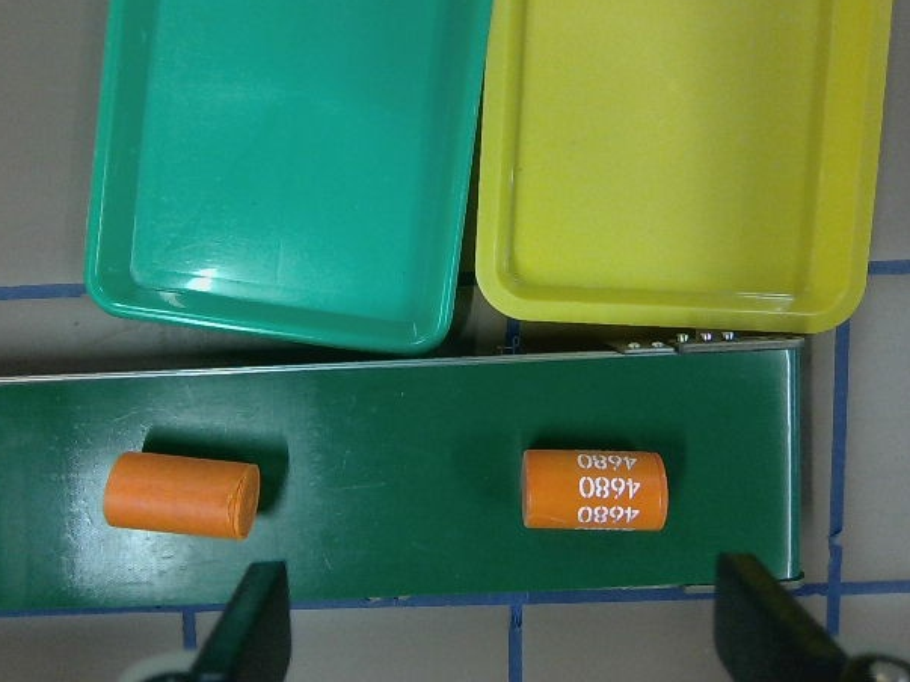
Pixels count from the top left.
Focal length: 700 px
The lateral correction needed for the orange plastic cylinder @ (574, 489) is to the right.
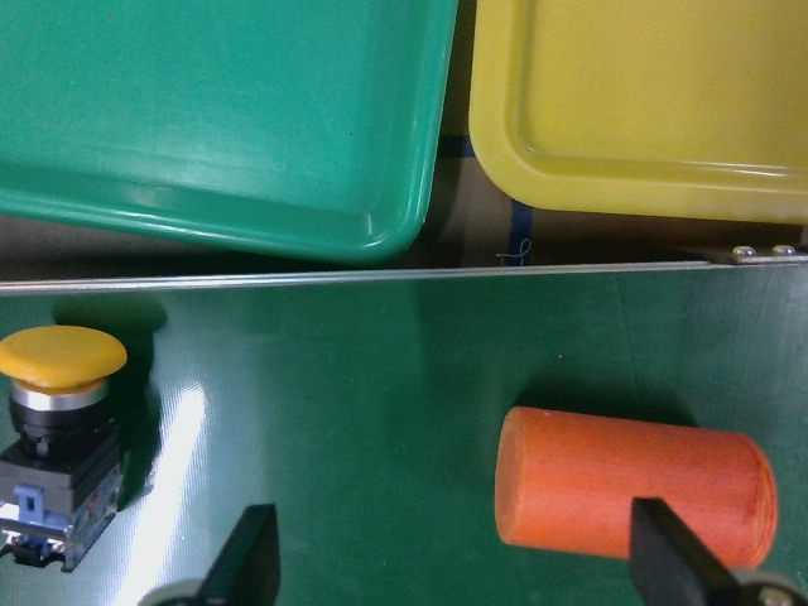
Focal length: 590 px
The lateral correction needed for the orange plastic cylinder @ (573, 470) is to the right.
